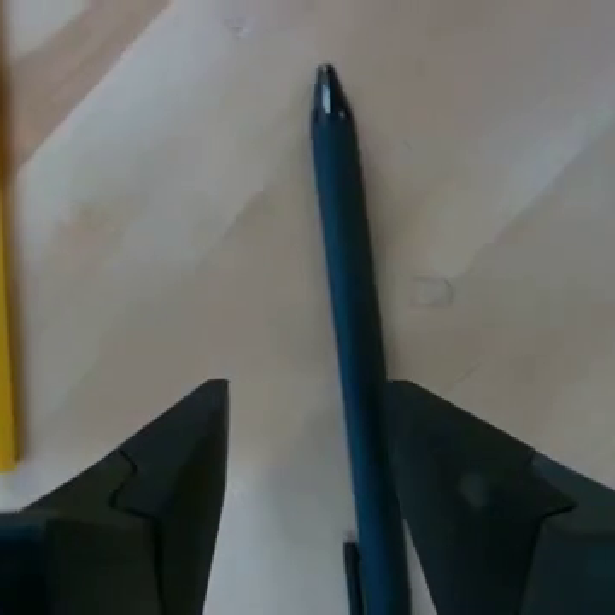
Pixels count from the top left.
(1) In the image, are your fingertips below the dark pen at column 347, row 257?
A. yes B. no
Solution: A.
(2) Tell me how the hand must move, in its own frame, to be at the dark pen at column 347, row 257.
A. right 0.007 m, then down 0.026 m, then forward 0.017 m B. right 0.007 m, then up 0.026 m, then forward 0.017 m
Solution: B.
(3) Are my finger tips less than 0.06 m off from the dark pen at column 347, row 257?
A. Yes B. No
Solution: A.
